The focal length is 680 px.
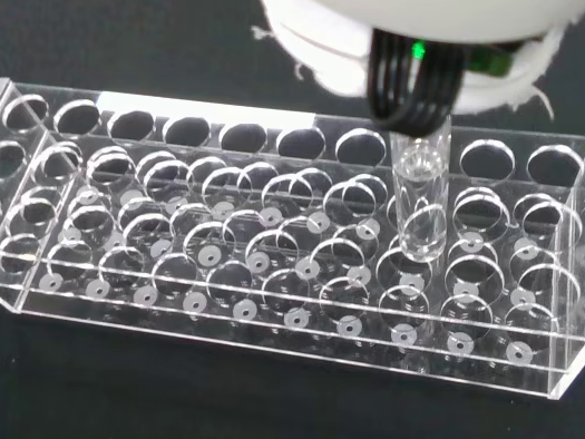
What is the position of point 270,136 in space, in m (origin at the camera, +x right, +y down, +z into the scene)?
(-0.011, -0.040, 0.331)

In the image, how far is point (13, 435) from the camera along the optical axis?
0.955 ft

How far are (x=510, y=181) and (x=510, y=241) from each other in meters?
0.026

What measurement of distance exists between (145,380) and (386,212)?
0.129 m

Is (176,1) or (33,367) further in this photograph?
(176,1)

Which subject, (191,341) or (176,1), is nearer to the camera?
(191,341)

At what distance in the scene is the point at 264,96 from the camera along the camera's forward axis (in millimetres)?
364

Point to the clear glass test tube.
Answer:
(421, 201)

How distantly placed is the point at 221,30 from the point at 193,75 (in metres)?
0.034

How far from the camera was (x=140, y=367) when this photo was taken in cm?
29.8

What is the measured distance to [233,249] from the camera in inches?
12.31

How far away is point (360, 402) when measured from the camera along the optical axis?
278 millimetres

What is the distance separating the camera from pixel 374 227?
0.307 meters

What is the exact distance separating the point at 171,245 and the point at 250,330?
5.5cm

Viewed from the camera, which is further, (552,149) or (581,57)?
(581,57)

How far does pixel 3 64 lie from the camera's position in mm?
399

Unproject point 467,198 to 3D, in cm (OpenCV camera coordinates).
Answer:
(7.7, -0.9, 29.8)

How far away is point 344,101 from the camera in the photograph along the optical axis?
35.5cm
